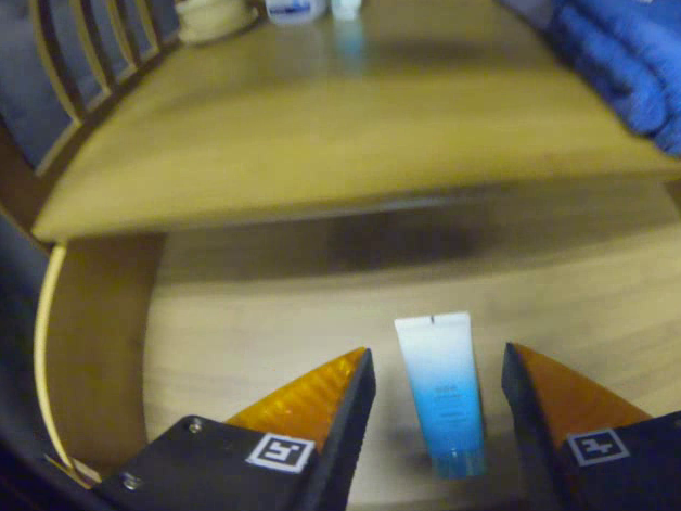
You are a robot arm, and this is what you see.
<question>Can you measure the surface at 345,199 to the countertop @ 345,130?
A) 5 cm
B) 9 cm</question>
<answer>A</answer>
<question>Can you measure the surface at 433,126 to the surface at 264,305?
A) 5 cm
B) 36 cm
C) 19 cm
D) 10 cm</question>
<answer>C</answer>
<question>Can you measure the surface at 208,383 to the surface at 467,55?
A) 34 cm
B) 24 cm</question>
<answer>A</answer>
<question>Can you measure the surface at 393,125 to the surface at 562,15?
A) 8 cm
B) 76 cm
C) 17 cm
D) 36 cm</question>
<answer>C</answer>
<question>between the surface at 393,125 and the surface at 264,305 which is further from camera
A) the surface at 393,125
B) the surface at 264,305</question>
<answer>B</answer>
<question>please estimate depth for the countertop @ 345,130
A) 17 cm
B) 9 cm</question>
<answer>A</answer>
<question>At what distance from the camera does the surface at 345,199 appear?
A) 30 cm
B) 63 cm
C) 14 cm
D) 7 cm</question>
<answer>C</answer>
